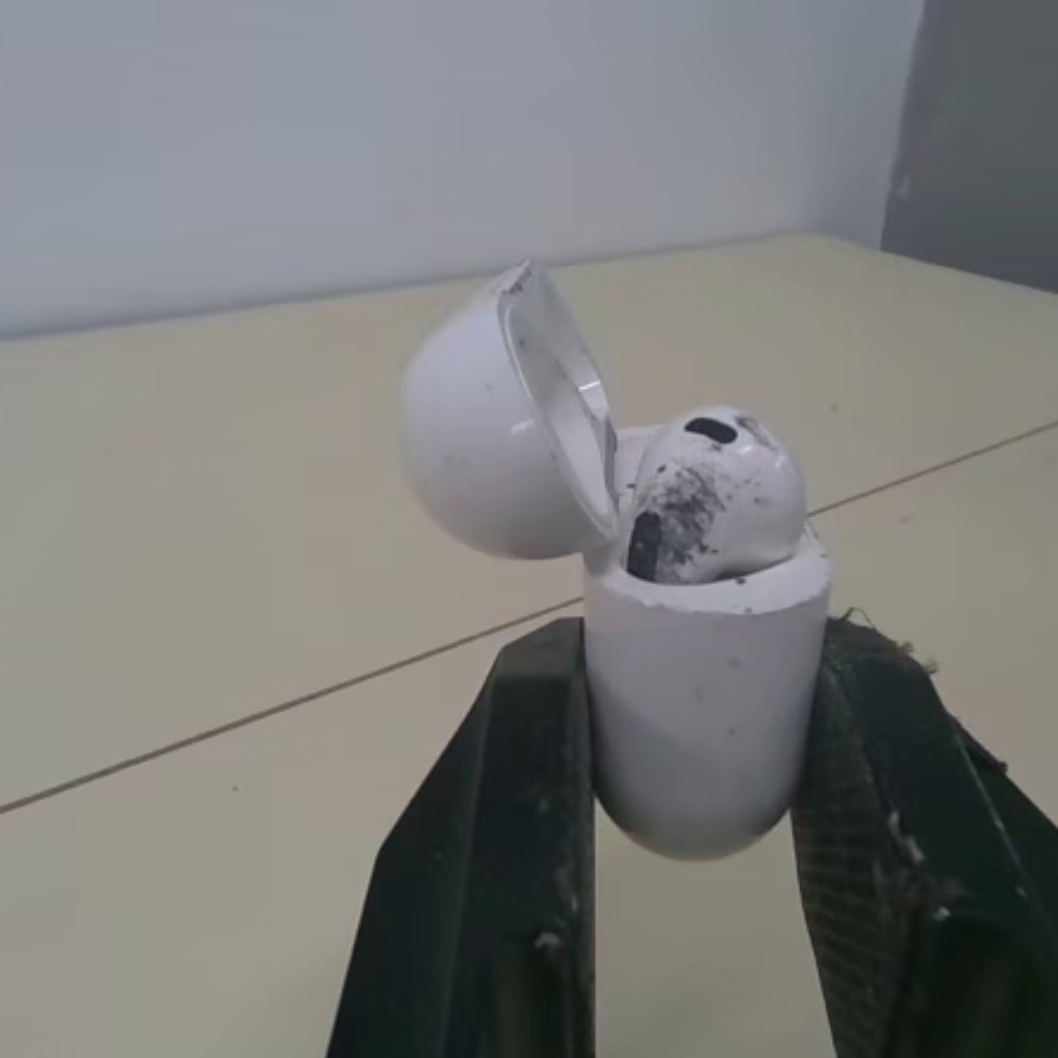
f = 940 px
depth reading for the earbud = 71 mm.
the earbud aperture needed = 14 mm.
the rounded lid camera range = 66 mm.
